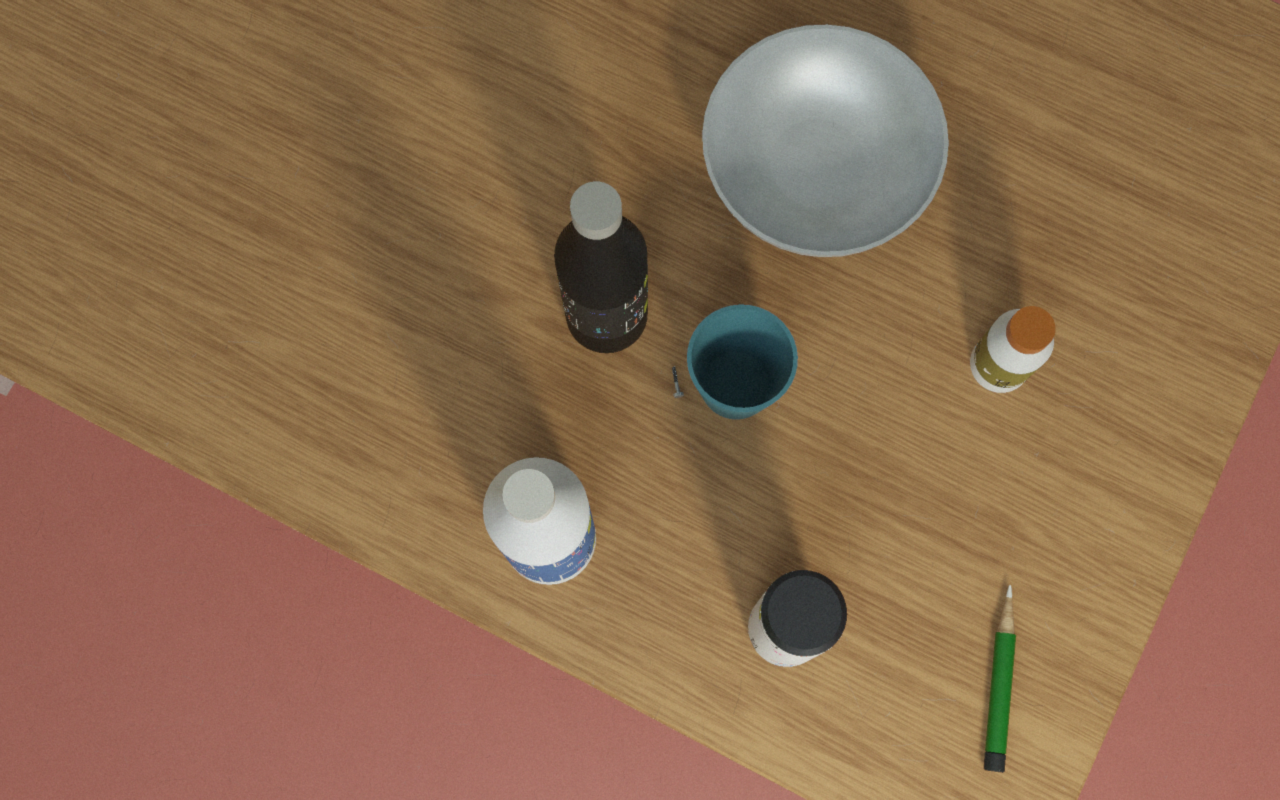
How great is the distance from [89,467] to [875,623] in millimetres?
1054

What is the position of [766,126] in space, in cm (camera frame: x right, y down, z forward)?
(9.4, -20.4, 114.8)

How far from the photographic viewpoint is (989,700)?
3.462ft

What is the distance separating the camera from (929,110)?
111.2cm

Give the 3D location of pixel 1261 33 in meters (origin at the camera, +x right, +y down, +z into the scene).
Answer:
(0.471, -0.278, 1.168)

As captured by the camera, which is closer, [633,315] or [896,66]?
[633,315]

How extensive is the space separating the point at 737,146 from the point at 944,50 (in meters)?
0.18

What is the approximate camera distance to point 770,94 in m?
1.14

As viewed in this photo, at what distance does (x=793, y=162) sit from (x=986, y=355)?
208mm

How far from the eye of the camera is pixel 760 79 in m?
1.14

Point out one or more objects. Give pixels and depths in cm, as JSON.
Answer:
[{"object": "can", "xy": [797, 618], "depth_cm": 94.2}]

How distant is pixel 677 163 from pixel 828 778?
0.46 metres

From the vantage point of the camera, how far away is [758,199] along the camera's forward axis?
3.713 feet

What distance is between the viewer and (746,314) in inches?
41.38

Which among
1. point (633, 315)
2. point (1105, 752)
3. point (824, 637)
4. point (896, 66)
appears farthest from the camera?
point (1105, 752)

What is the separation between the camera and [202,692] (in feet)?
5.60

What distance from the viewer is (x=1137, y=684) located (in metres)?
1.70

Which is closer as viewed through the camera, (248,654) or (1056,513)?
(1056,513)
